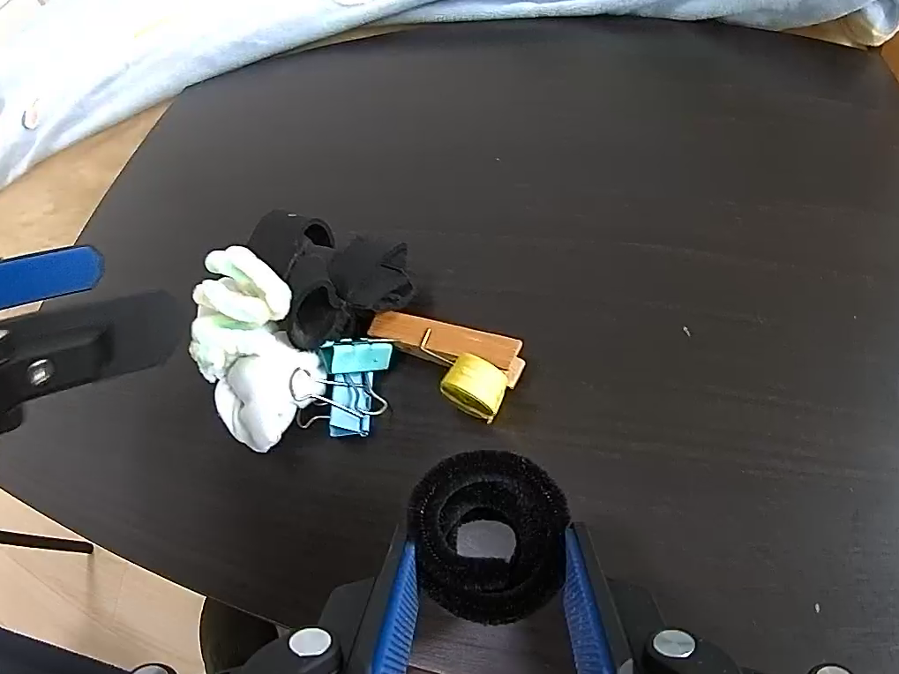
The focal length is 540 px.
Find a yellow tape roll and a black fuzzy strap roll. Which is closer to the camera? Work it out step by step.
Yellow tape roll: at (475, 380), depth ~ 16.7 cm
Black fuzzy strap roll: at (493, 486), depth ~ 11.8 cm
Comparison: 11.8 < 16.7
Answer: black fuzzy strap roll
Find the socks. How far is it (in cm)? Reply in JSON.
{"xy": [242, 349], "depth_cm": 17.6}
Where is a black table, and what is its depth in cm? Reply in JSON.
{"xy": [665, 235], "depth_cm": 20.8}
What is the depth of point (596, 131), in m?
0.243
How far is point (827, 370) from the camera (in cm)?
17.0
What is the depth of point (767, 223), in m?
0.201
